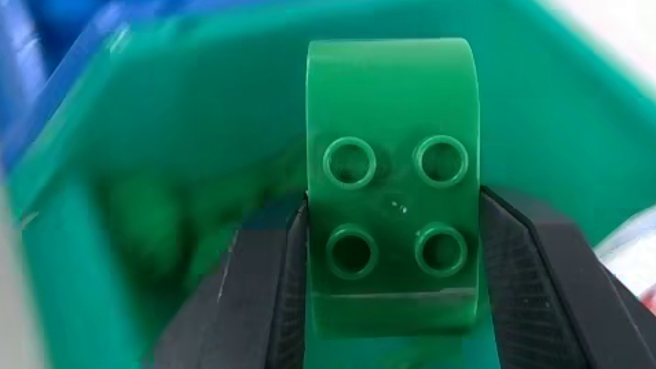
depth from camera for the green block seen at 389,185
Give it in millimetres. about 94 mm
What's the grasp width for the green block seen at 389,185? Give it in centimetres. about 2.9 cm
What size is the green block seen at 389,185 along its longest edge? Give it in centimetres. about 5.3 cm
